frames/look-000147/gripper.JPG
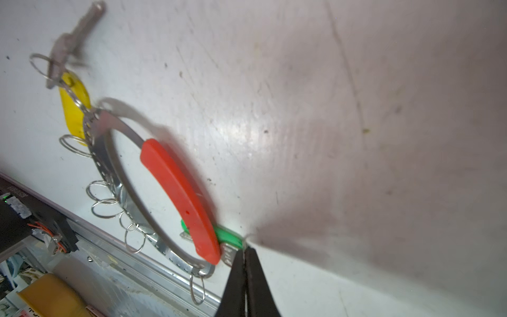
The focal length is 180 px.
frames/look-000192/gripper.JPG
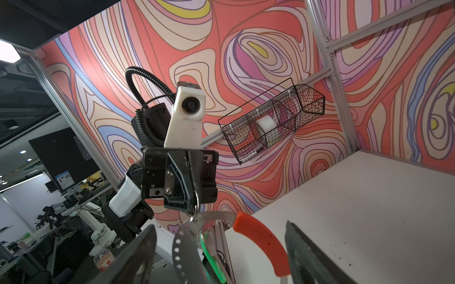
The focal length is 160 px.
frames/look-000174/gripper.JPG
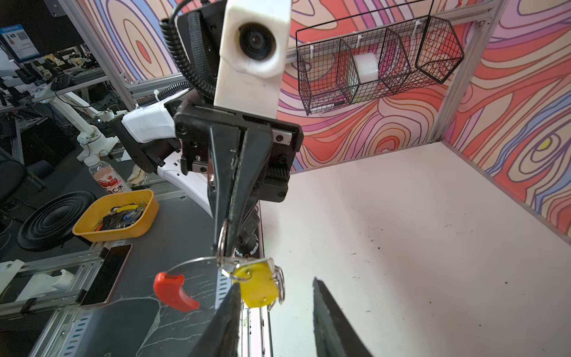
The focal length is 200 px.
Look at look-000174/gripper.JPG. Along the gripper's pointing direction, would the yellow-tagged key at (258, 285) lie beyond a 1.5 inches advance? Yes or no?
No
